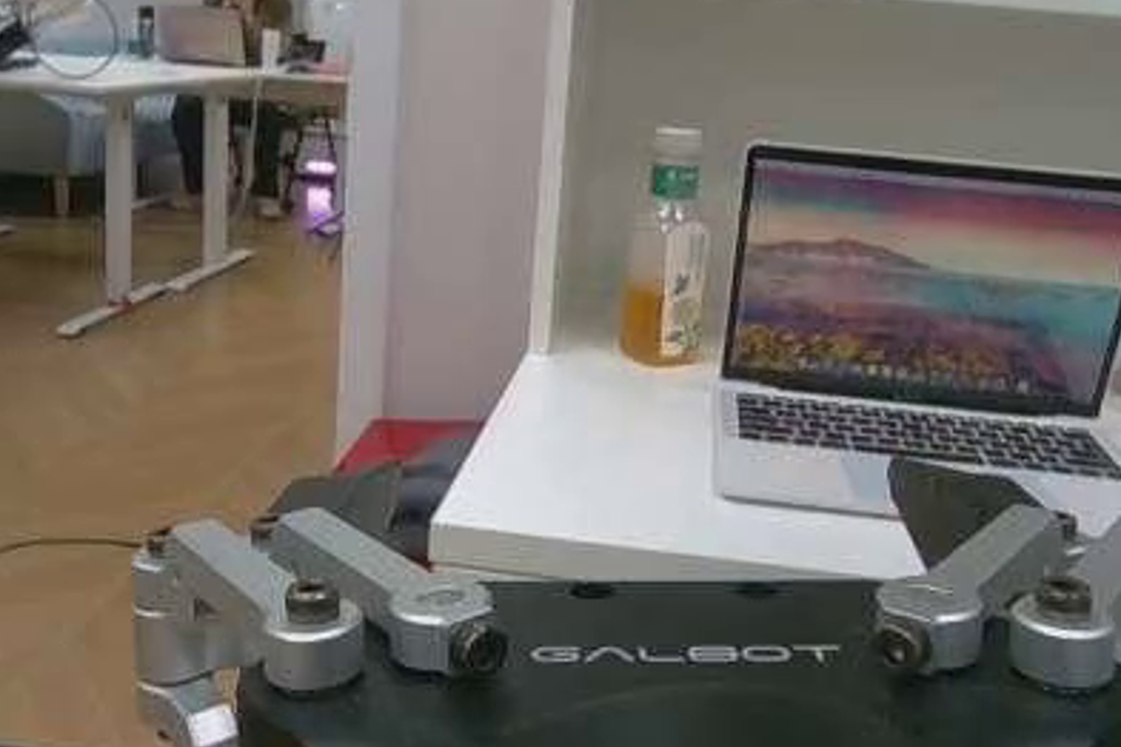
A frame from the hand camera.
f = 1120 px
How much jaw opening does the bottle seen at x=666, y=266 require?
0.063 metres.

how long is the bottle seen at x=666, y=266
0.202 metres.

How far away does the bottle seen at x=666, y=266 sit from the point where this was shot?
0.952 metres.

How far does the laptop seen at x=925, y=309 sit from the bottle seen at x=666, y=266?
0.216 metres.

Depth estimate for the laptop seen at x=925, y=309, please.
0.863 metres.

